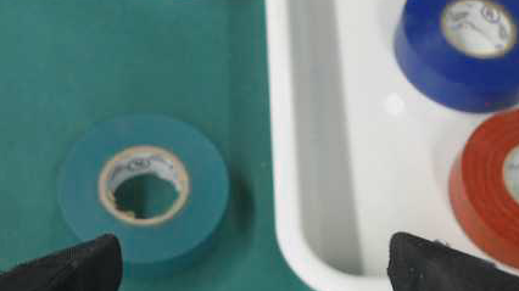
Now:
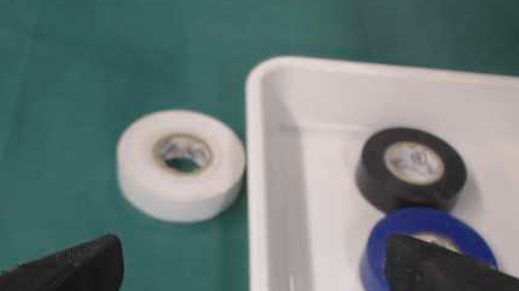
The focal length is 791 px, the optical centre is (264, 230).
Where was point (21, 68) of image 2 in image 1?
out of view
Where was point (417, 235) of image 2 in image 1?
[460, 0]
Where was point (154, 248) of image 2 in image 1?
[157, 26]
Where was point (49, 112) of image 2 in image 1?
out of view
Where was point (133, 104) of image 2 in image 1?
out of view
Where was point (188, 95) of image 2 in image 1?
out of view
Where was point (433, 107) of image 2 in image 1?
out of view
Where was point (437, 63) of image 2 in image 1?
out of view
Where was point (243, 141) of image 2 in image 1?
out of view
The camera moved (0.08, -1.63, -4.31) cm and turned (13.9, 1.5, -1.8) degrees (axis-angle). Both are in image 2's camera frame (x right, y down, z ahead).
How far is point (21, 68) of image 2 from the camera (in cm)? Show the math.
Match in image 1: out of view, so can't triangulate
Depth by eye ≈ 52.1 cm
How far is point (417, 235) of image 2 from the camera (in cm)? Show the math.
Match in image 1: (460, 0)
Lens distortion: small
Corrected for the turn = (460, 0) rotated by (-13.9, -1.5, 1.8) degrees = (435, 204)
Shift in y = 204 - 235 = -31 px
Pixels from centre = 204 - 230 = -26 px
Depth = (focal length × move down - pixels from centre × move ahead) / shift = (791 × (-1.63) - (-26) × (-4.31)) / (-31) = (-1289.33 - 112.06) / (-31) = -1401.39 / (-31) = 45.2 cm
